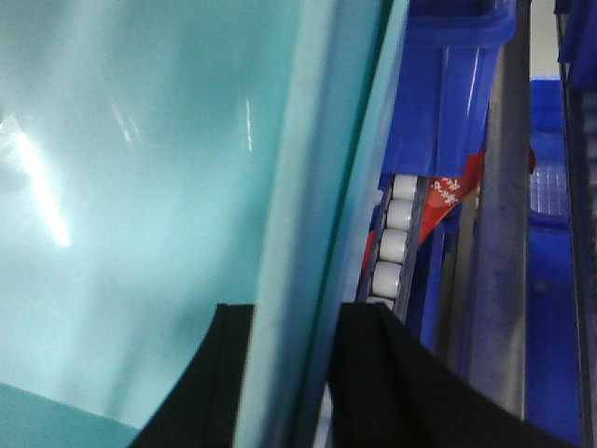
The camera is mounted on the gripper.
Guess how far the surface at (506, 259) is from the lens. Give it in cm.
36.6 centimeters
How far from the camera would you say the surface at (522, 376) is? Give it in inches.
12.5 inches
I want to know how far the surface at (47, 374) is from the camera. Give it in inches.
8.6 inches
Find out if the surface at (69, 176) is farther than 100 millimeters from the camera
yes
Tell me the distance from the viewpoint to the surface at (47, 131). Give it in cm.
22.3 centimeters
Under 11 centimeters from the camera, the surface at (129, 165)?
no
